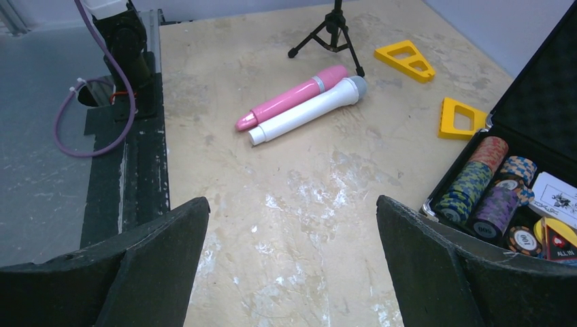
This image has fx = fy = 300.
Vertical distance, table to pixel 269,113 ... 2.2 cm
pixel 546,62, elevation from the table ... 14.0 cm
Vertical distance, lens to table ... 37.4 cm
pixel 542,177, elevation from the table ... 3.4 cm
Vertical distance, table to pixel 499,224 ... 4.8 cm
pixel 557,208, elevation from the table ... 3.1 cm
